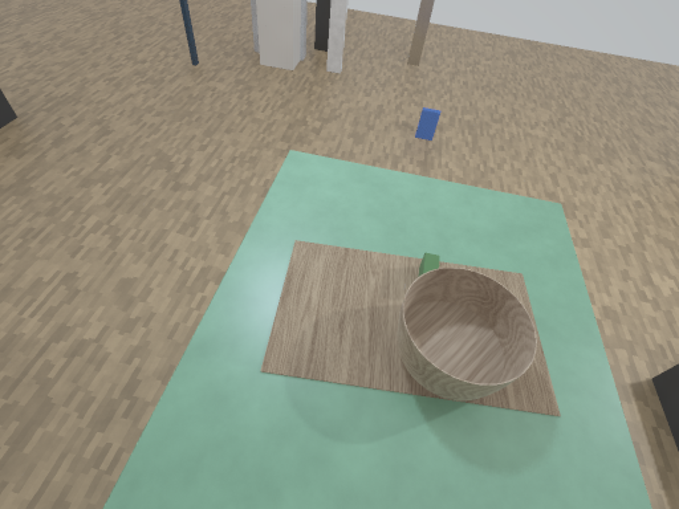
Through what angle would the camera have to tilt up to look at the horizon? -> 49°.
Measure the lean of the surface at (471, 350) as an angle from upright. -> 90°.
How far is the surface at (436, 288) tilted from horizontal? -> 82°.
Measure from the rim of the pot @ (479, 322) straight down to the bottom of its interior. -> 8.1 cm.
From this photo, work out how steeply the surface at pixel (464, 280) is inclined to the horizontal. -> 86°.
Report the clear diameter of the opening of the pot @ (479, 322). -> 18.7 cm.
